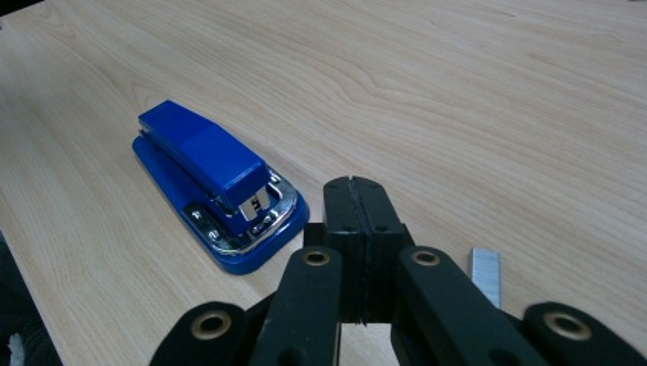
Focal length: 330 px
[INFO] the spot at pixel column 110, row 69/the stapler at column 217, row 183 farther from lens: The spot at pixel column 110, row 69
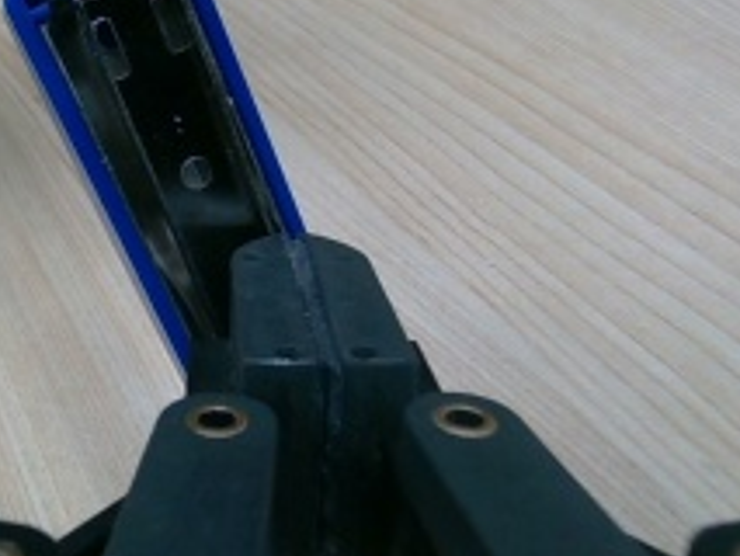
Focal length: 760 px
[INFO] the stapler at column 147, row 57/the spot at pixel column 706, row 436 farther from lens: The spot at pixel column 706, row 436
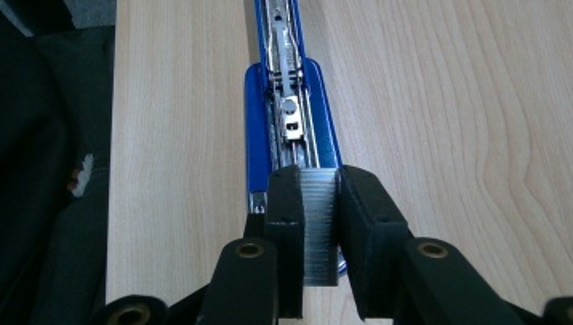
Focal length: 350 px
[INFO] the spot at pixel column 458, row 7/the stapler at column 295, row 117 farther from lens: The spot at pixel column 458, row 7
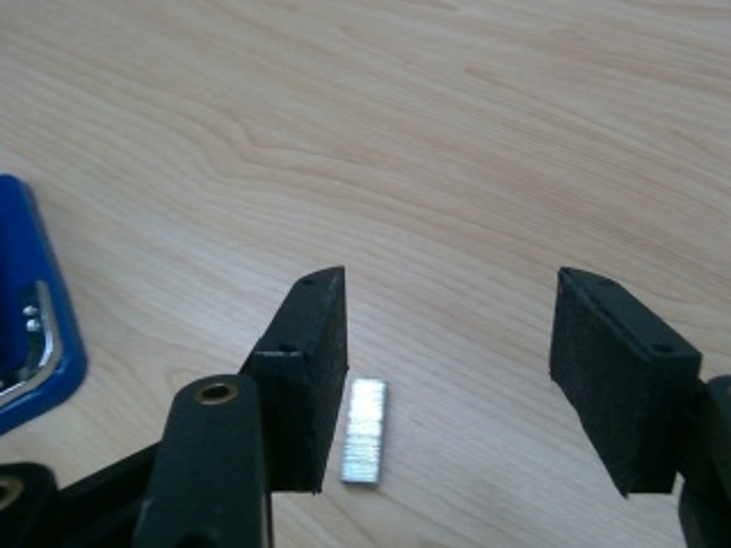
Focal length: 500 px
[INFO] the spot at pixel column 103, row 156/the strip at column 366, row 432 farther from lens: The spot at pixel column 103, row 156
